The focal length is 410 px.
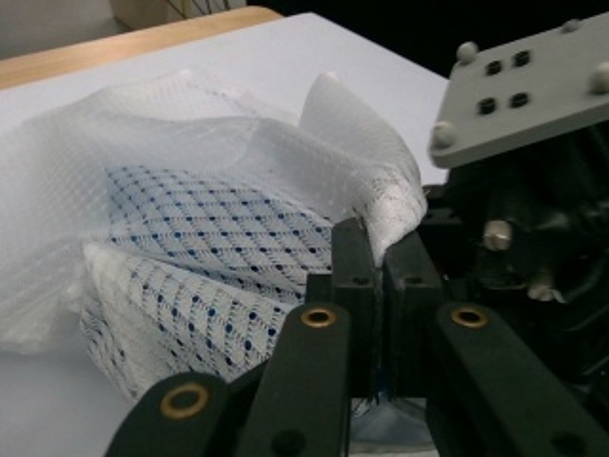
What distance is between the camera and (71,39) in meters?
1.60

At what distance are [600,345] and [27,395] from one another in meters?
0.21

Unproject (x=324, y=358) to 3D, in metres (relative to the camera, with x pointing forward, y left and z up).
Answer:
(0.061, -0.003, -0.019)

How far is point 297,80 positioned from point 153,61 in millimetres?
133

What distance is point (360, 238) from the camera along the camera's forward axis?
9.7cm

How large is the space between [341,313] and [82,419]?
160 mm

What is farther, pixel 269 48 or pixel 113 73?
pixel 269 48

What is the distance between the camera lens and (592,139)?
7.5cm

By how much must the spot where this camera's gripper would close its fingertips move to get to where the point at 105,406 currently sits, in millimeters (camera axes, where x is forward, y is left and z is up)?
(69, 102, -69)

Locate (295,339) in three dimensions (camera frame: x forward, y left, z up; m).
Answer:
(0.066, 0.001, -0.018)

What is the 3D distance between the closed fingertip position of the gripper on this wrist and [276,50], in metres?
0.36

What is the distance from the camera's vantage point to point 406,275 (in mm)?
79

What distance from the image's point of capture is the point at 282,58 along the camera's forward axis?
16.23 inches

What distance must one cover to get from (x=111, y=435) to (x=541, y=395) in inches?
7.04

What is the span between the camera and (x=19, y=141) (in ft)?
0.85

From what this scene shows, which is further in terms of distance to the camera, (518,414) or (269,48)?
(269,48)

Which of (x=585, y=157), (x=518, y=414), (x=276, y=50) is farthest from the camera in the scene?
(x=276, y=50)

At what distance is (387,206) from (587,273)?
0.152ft

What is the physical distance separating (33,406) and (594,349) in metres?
0.21

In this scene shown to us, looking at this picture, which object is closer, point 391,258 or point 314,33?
point 391,258

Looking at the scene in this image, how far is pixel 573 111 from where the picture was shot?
69 mm

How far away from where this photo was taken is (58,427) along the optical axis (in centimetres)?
17.5

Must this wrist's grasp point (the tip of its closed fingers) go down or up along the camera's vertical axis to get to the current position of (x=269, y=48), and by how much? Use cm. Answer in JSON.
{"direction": "up", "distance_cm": 19.1}

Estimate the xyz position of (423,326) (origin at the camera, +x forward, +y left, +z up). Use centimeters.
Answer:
(7.5, -2.2, -1.8)

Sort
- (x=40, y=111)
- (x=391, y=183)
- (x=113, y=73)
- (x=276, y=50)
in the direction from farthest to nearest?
1. (x=276, y=50)
2. (x=113, y=73)
3. (x=40, y=111)
4. (x=391, y=183)

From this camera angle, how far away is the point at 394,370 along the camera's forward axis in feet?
0.26

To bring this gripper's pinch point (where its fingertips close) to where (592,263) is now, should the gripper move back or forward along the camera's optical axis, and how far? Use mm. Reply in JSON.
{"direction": "back", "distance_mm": 27}
